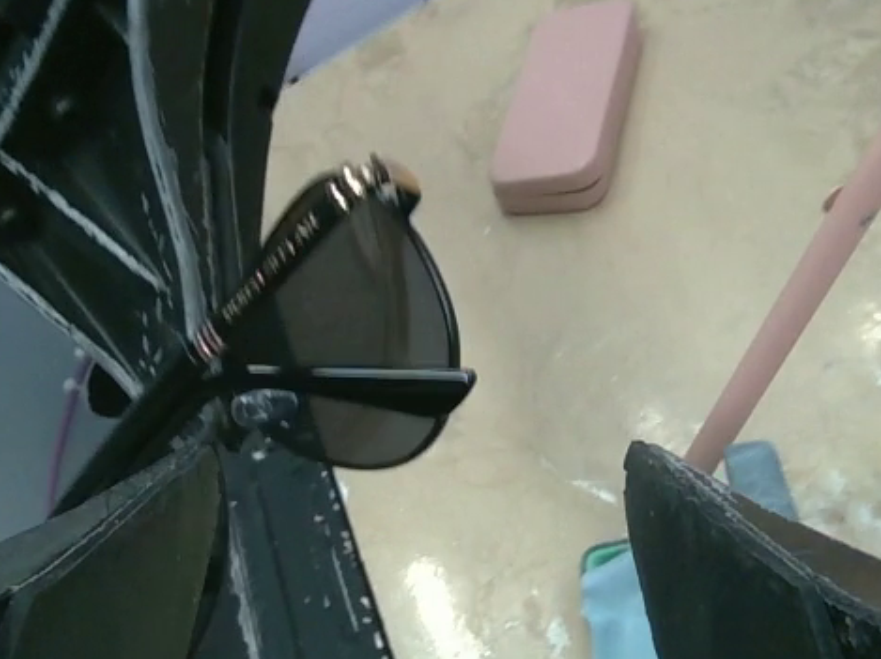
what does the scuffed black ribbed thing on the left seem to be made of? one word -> plastic
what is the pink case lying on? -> the pink case is on a shiny beige surface.
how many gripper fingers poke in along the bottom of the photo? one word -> two
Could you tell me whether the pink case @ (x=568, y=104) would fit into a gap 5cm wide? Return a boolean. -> false
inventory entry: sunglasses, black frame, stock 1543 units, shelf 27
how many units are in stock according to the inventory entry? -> 1543 units
